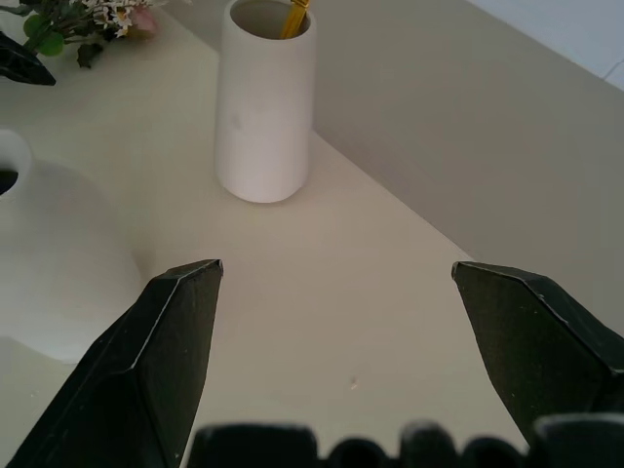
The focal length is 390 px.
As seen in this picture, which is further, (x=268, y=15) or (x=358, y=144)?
(x=358, y=144)

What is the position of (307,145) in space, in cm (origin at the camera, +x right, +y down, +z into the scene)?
(0.0, -7.0, 30.5)

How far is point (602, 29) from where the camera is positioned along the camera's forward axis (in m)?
0.498

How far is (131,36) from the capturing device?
430mm

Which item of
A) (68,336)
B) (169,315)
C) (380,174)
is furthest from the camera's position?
(380,174)

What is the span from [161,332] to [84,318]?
171mm

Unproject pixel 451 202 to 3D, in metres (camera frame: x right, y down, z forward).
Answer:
(0.145, -0.031, 0.384)

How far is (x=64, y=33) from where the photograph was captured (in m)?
0.357

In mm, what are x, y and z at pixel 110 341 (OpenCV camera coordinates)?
(-32, 18, 62)

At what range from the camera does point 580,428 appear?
4.9cm

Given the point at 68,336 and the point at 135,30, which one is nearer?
the point at 68,336

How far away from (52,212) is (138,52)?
332mm

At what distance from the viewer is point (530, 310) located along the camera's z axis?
7.2 cm

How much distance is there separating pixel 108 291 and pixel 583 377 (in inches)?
8.21

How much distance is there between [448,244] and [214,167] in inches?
8.65

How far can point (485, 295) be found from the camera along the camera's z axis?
0.088 meters

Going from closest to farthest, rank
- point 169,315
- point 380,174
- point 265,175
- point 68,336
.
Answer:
point 169,315, point 68,336, point 265,175, point 380,174

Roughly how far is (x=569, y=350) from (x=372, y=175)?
1.078 feet

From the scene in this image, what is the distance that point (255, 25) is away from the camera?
248mm

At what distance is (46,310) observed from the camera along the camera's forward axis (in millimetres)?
182

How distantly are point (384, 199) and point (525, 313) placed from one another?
0.300 metres

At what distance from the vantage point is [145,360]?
0.060 metres
